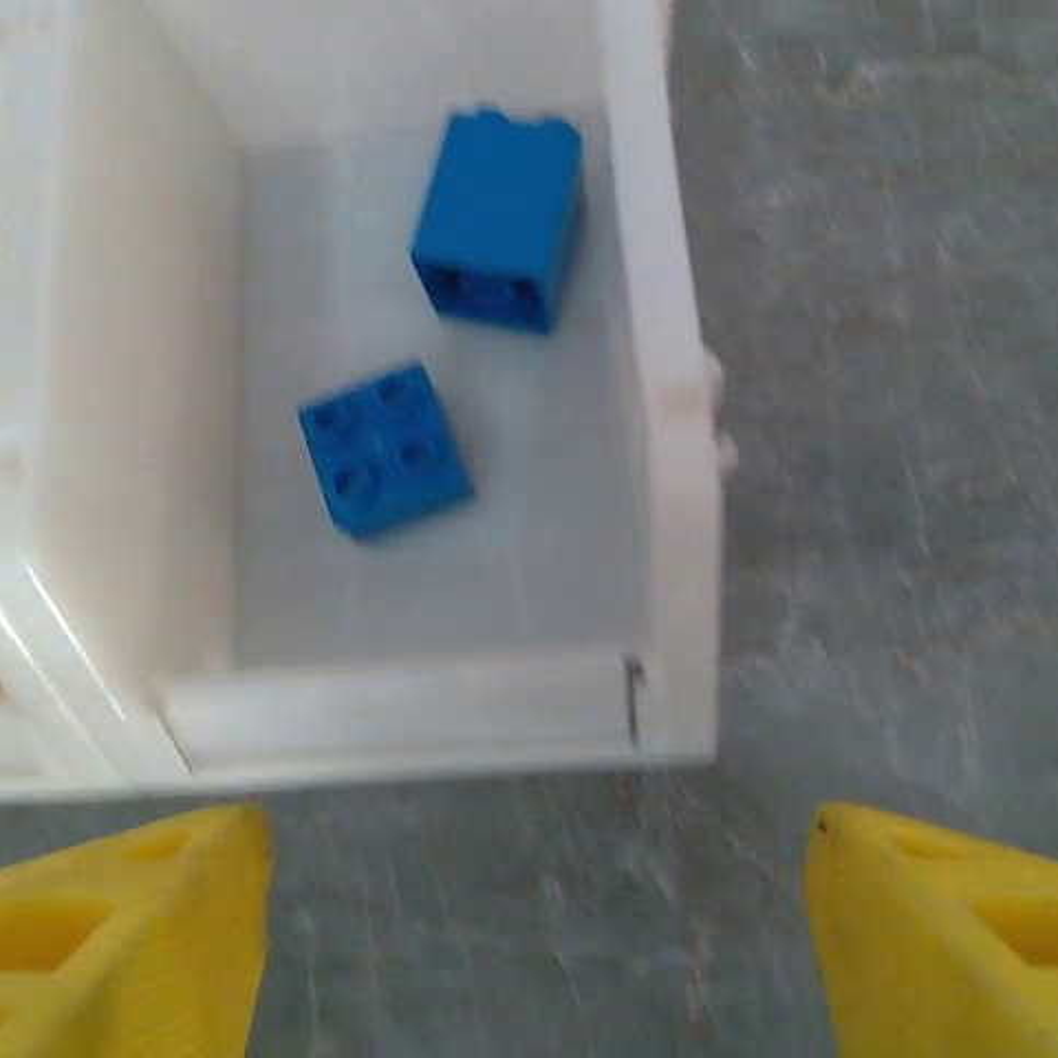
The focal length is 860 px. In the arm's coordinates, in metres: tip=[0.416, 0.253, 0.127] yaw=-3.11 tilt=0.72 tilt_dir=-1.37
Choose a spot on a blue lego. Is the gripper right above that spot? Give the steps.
Blue lego: at (494, 243)
Going straight down, the gripper lands at: (606, 791)
Gap right in the image ≈ -0.019 m
Gap up in the image ≈ 0.118 m
Image right, in the arm's axes = (cos(yaw), sin(yaw)) = (cos(-3.11), sin(-3.11)) = (-1.000, -0.032)
Image up, in the arm's axes = (-sin(yaw), cos(yaw)) = (0.032, -1.000)
Move = gap right × image right + gap up × image up = -0.019 × (-1.000, -0.032) + 0.118 × (0.032, -1.000) = (0.023, -0.117) m
Goal = tip + move = (0.416, 0.253) + (0.023, -0.117) = (0.439, 0.136) m
Distance to move = √(0.023² + (-0.117)²) = 0.119 m
Lined up (within 0.02 m)? 0.119 ≥ 0.02, so no
